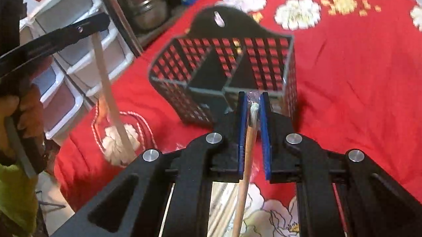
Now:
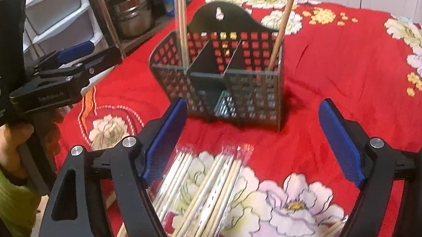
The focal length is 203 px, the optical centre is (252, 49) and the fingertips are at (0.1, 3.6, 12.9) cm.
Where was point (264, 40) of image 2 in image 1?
[272, 47]
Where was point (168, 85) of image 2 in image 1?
[171, 96]
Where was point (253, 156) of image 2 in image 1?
[259, 173]
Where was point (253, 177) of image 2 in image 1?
[258, 195]
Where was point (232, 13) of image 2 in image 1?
[232, 19]
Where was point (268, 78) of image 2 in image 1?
[271, 98]
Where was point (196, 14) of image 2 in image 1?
[194, 21]
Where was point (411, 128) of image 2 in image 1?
out of view
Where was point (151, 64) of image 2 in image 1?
[150, 77]
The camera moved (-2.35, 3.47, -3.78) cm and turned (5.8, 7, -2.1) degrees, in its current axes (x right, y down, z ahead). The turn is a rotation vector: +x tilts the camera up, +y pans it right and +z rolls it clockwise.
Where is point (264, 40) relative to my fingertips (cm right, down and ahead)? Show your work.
In image 1: (272, 47)
Lens distortion: small
Corrected for the turn = (272, 47) rotated by (-5.8, -7, 2.1) degrees = (247, 68)
Disparity in y = 68 - 40 = 28 px
Pixels from centre = 68 - 49 = 19 px
Depth = (focal length * move down - pixels from centre * move ahead) / disparity = (203 * 3.47 - 19 * (-3.78)) / 28 = (704.41 - (-71.82)) / 28 = 776.23 / 28 = 27.7 cm
Right of the camera = (x - centre x) * depth / focal length = (264 - 252) * 27.7 / 203 = 1.6 cm
Down from the camera = (y - centre y) * depth / focal length = (40 - 49) * 27.7 / 203 = -1.2 cm
From the fingertips = (right, down, depth) - fingertips = (1.6, -1.2, 27.7) - (0.1, 3.6, 12.9) = (1.5, -4.8, 14.8) cm
Between the fingers? no
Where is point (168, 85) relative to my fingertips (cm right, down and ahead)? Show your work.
In image 1: (171, 96)
Lens distortion: small
Corrected for the turn = (171, 96) rotated by (-5.8, -7, 2.1) degrees = (135, 118)
Disparity in x = 135 - 168 = -33 px
Pixels from centre = 135 - 252 = -117 px
Depth = (focal length * move right - pixels from centre * move ahead) / disparity = (203 * (-2.35) - (-117) * (-3.78)) / (-33) = (-477.05 - 442.26) / (-33) = -919.31 / (-33) = 27.9 cm
Right of the camera: about -12.5 cm
Down from the camera: about 5.3 cm
From the fingertips = (right, down, depth) - fingertips = (-12.5, 5.3, 27.9) - (0.1, 3.6, 12.9) = (-12.6, 1.7, 15.0) cm
Between the fingers? no
